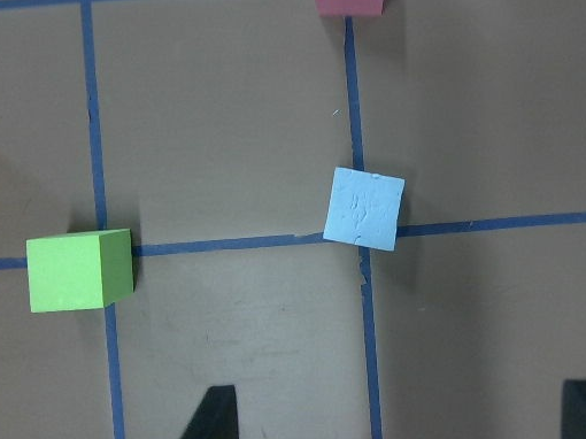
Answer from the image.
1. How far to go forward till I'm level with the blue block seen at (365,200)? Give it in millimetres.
277 millimetres
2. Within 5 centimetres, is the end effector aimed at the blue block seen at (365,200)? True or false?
True
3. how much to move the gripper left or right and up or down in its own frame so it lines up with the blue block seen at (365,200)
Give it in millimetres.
Left: 5 millimetres, then up: 29 millimetres
